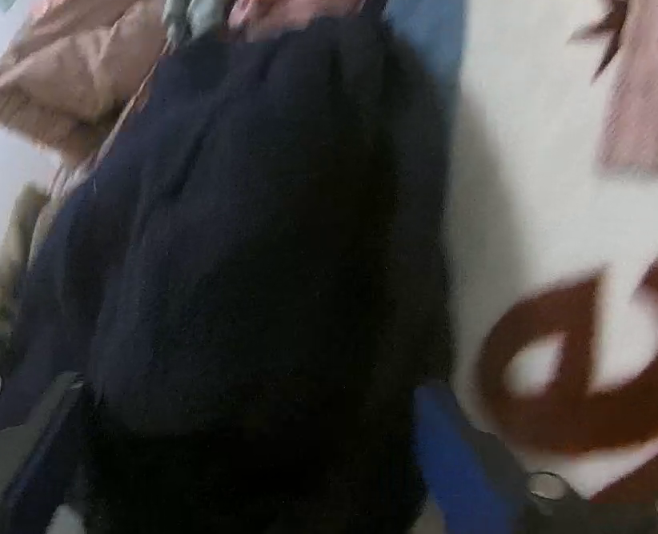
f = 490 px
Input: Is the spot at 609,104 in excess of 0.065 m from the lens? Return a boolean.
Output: True
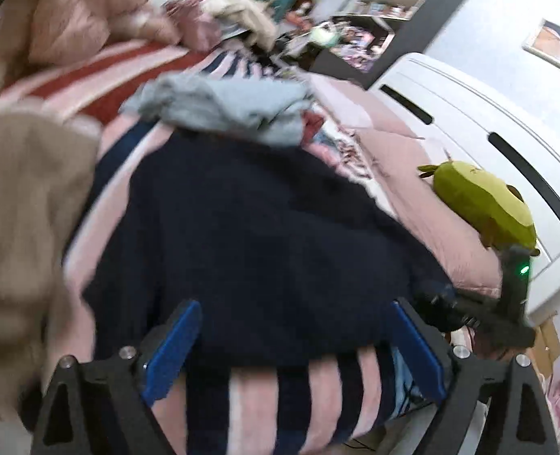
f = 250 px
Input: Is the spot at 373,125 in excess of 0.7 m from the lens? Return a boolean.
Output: True
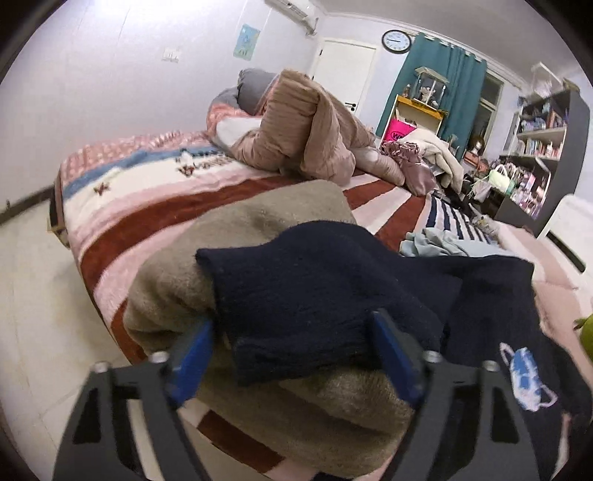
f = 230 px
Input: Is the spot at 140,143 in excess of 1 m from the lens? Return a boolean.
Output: False
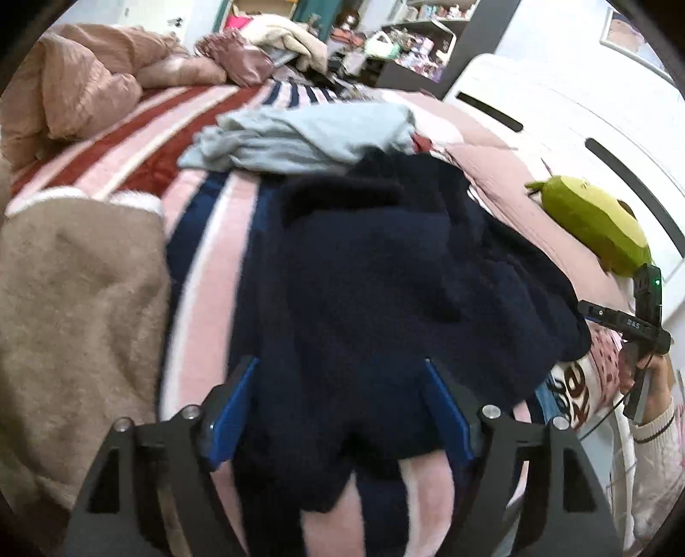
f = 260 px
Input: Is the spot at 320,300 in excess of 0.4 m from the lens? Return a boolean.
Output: False
